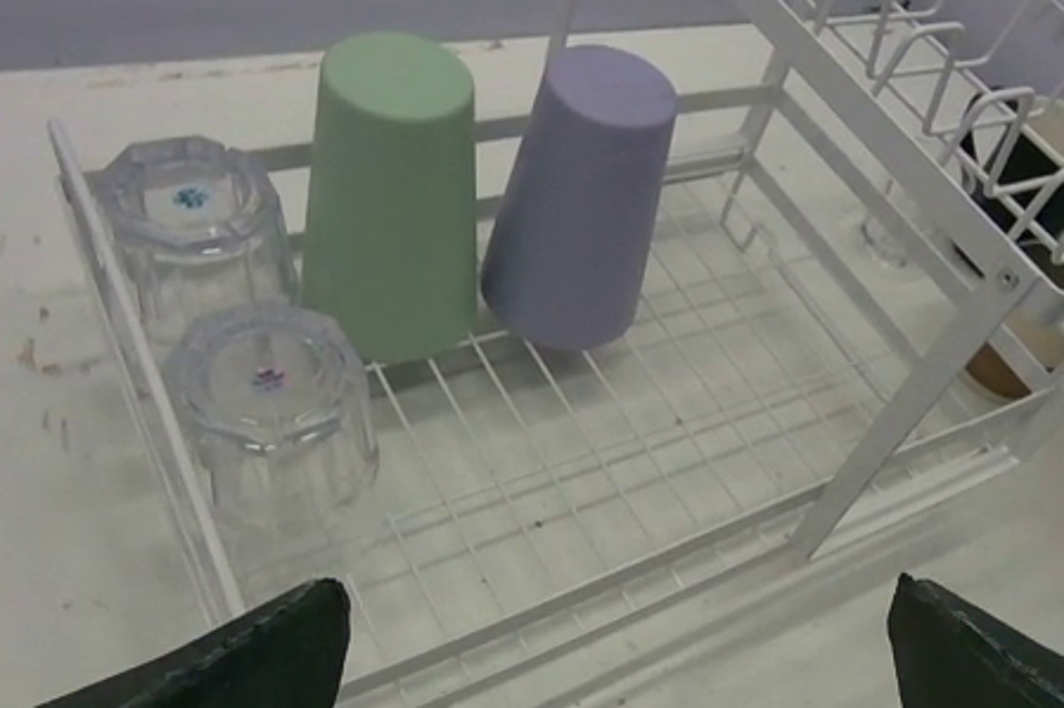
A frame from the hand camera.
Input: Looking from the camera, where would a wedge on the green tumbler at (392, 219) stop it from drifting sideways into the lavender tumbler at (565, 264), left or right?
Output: Right.
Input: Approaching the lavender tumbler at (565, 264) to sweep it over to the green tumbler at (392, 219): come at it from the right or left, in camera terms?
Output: Right.
